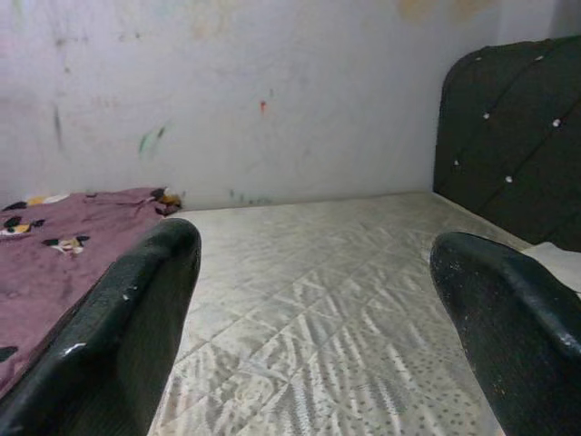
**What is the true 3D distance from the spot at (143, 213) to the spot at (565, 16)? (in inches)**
The actual distance between the spot at (143, 213) and the spot at (565, 16) is close to 60.9 in.

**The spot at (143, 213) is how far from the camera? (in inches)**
The spot at (143, 213) sits 51.7 in from the camera.

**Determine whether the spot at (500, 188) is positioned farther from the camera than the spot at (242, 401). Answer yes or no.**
yes

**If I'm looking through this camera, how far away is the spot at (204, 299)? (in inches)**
Looking through the camera, the spot at (204, 299) is about 34.3 in away.

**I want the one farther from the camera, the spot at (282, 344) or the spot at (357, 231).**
Of the spot at (282, 344) and the spot at (357, 231), the one farther from the camera is the spot at (357, 231).

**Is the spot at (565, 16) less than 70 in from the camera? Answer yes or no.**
yes

